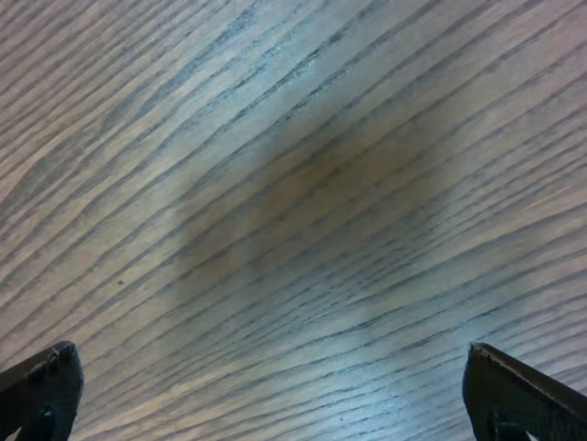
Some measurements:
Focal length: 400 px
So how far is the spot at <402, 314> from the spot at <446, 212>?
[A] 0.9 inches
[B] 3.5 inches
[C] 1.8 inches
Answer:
[C]
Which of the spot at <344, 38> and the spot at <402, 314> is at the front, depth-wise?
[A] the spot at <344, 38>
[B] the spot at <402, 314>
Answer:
[A]
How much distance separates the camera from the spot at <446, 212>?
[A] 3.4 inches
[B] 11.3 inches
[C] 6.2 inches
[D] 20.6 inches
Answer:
[C]
